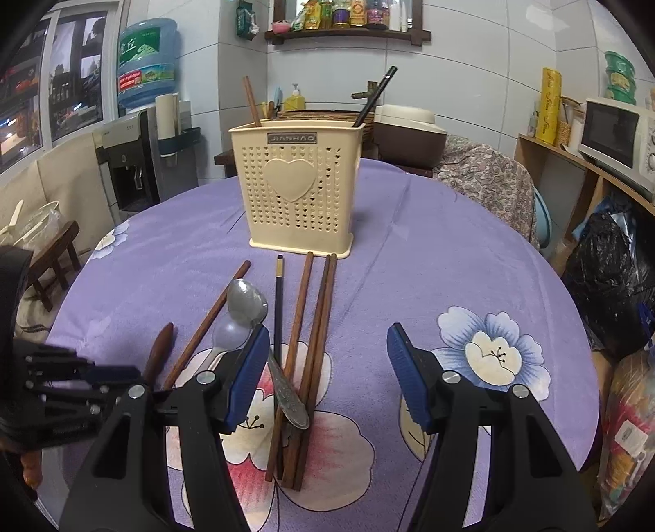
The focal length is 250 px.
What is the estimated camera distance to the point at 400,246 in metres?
0.33

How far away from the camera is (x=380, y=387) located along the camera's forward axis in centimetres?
17.4

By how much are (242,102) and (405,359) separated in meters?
1.18

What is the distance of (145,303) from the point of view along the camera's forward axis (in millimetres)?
231

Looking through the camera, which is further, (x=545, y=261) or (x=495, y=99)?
(x=495, y=99)

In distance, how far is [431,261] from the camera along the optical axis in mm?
303

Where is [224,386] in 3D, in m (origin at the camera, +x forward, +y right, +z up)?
(0.072, -0.035, -0.041)

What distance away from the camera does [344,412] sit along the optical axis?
15.8 cm

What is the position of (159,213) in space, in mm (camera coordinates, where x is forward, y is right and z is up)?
(406, -330, 100)

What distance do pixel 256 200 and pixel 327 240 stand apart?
0.319 feet

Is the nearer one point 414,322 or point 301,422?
point 301,422

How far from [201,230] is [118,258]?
153 mm

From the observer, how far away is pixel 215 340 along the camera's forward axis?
20.4cm

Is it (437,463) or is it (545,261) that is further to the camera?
(545,261)

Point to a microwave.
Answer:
(614, 131)

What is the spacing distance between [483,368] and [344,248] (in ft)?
0.68

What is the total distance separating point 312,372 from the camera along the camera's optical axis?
7.22 inches

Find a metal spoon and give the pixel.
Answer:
(250,305)

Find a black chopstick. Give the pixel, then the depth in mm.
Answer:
[278,311], 234 mm

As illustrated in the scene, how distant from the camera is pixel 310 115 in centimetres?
71.3

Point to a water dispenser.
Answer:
(135,156)
